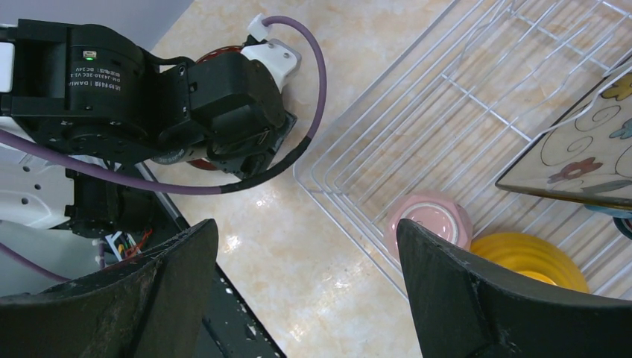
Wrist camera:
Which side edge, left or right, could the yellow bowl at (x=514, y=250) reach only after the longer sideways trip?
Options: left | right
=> left
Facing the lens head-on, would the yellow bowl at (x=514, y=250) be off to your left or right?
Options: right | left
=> left
